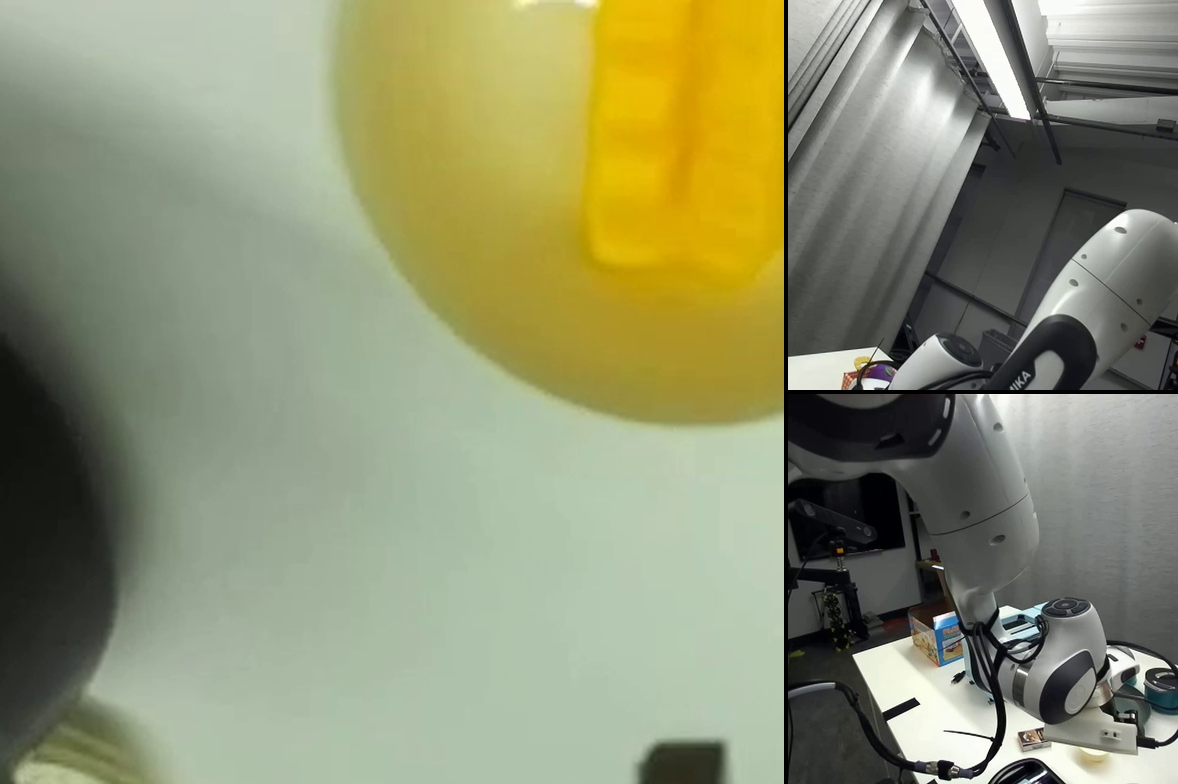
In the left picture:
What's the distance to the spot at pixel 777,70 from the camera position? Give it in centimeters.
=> 22.8
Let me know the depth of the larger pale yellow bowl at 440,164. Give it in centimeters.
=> 24.6
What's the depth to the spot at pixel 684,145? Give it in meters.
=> 0.240
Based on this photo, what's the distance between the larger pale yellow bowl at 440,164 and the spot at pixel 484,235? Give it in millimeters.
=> 11
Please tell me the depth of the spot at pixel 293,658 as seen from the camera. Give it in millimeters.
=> 341
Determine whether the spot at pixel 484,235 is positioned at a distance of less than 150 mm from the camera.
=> No.
